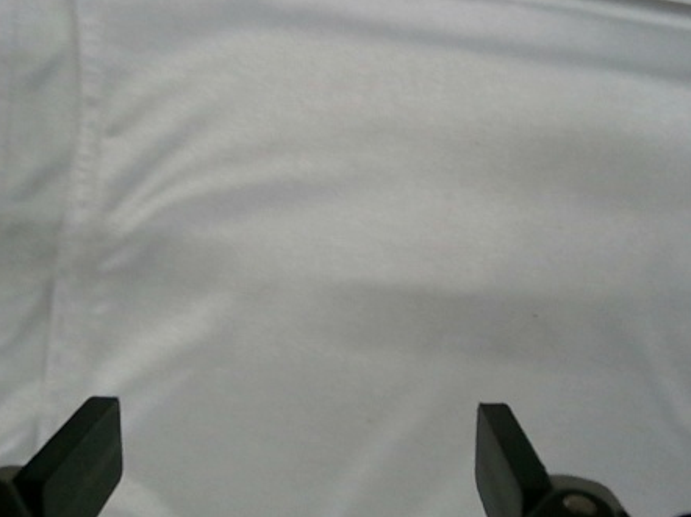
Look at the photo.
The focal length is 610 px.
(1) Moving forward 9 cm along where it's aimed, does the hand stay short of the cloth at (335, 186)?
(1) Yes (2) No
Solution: 1
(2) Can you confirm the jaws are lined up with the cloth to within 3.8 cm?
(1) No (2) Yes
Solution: 1
